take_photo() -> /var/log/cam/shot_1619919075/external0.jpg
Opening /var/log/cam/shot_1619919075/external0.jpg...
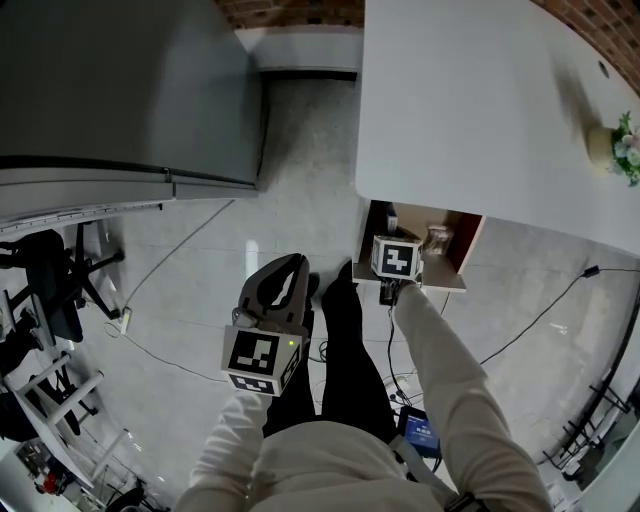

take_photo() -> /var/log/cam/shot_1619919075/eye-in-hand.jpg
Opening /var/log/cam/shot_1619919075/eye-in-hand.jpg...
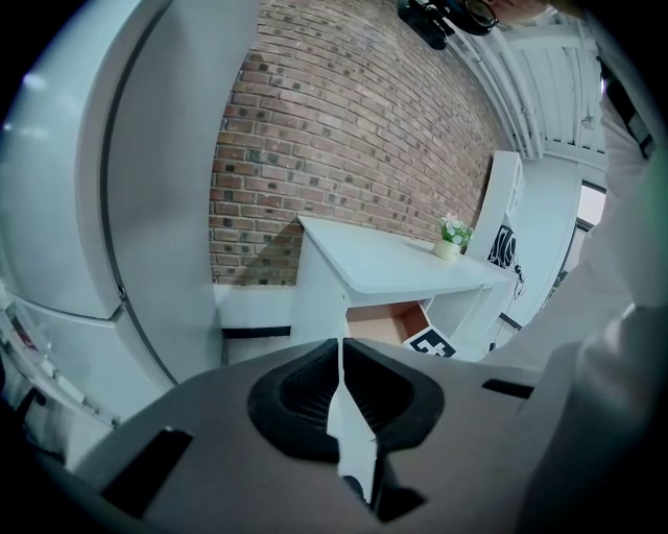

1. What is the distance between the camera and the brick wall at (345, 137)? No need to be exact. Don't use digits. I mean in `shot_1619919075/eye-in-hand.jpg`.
six hundred eight millimetres
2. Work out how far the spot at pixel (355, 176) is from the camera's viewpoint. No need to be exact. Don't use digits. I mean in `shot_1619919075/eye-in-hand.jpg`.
seven hundred seventeen millimetres
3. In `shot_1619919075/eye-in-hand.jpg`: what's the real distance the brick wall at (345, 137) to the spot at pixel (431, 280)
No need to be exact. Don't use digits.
seven hundred ten millimetres
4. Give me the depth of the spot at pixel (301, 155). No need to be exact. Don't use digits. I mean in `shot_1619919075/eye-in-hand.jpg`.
five hundred eighty-seven millimetres
